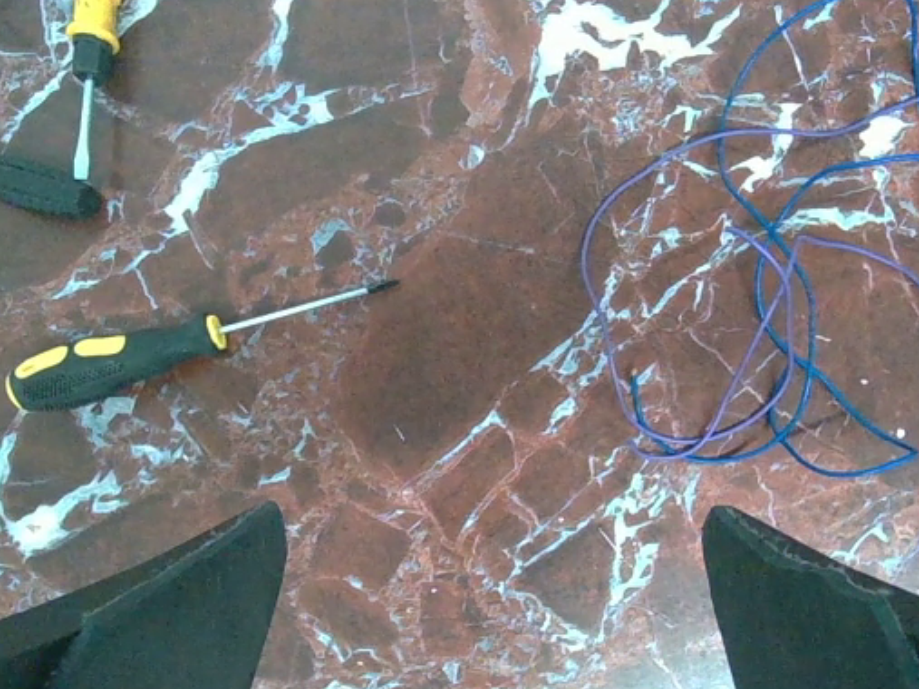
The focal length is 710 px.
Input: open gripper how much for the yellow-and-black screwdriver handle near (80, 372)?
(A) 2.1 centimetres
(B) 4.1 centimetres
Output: (A)
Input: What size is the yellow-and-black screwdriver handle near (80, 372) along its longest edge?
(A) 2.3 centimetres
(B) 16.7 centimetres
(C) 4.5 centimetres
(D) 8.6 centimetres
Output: (D)
